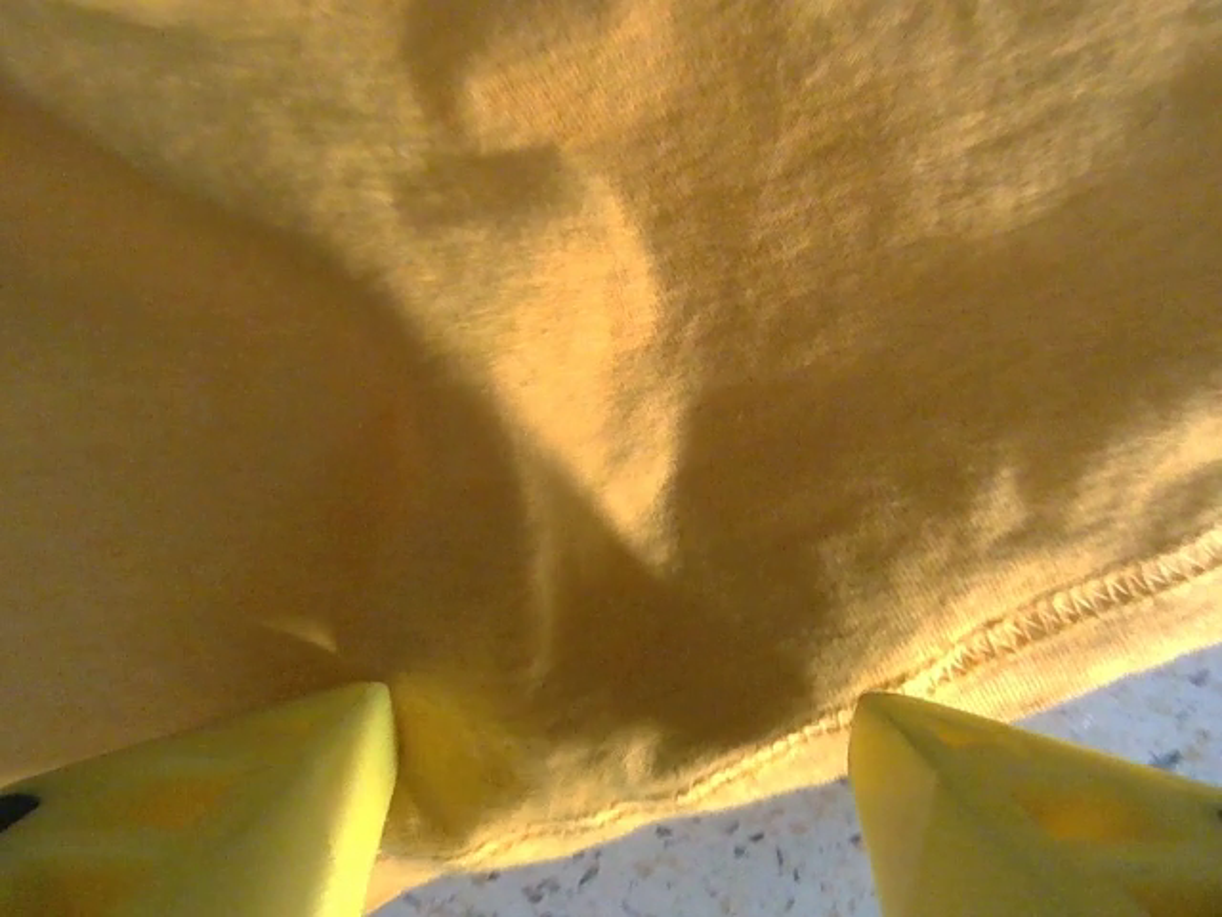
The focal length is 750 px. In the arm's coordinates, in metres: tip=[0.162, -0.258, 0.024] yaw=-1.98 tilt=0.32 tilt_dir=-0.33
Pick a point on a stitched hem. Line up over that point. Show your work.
Stitched hem: at (1032, 619)
Where the gripper would land: (622, 713)
Gap right in the image ≈ 0.054 m
Gap up in the image ≈ 0.012 m
Image right, in the arm's axes = (cos(yaw), sin(yaw)) = (cos(-1.98), sin(-1.98)) = (-0.398, -0.917)
Image up, in the arm's axes = (-sin(yaw), cos(yaw)) = (0.917, -0.398)
Move = gap right × image right + gap up × image up = 0.054 × (-0.398, -0.917) + 0.012 × (0.917, -0.398) = (-0.010, -0.054) m
Goal = tip + move = (0.162, -0.258) + (-0.010, -0.054) = (0.152, -0.312) m
Distance to move = √((-0.010)² + (-0.054)²) = 0.055 m
Lined up to begin with (within 0.02 m)? 0.055 ≥ 0.02, so no
